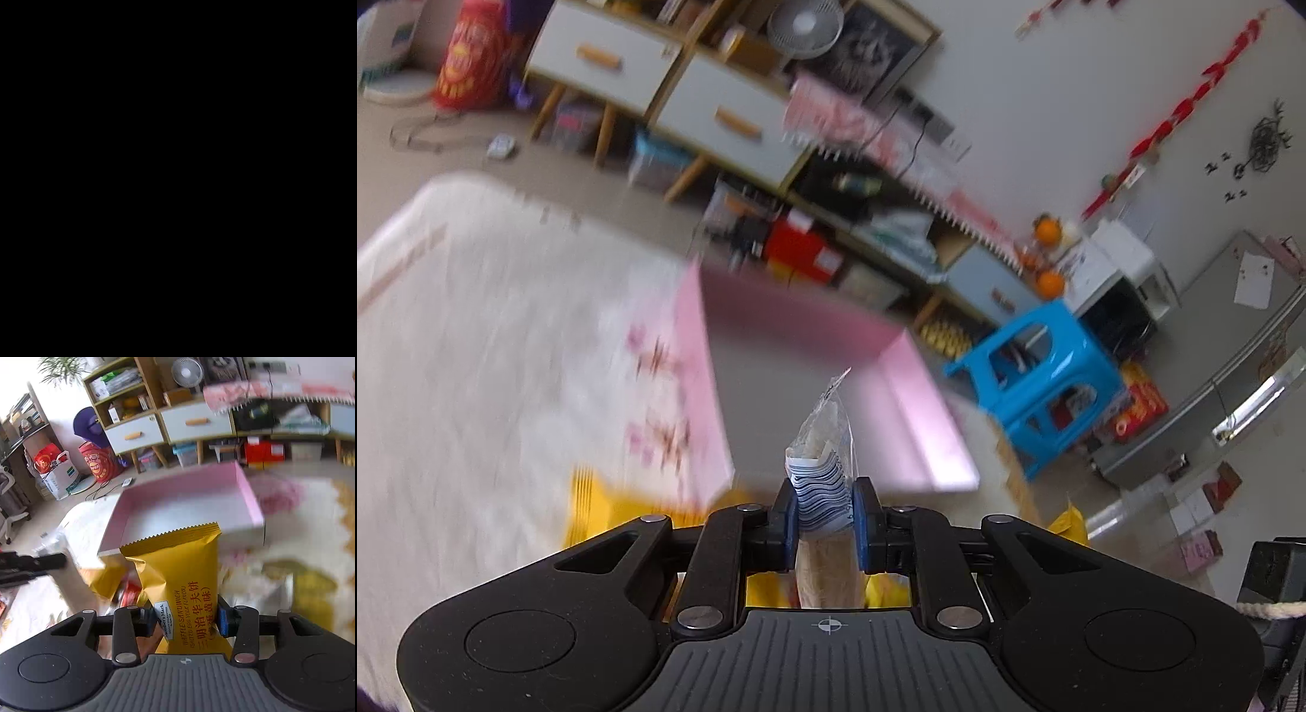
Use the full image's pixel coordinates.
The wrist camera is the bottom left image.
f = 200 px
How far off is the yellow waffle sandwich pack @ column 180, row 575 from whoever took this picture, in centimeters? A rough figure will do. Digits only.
10

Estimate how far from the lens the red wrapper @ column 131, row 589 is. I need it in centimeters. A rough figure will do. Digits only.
25

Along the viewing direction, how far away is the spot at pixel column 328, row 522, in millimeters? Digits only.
259

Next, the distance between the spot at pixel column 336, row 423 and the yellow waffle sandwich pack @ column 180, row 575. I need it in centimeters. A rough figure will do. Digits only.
118

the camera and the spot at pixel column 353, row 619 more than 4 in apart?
yes

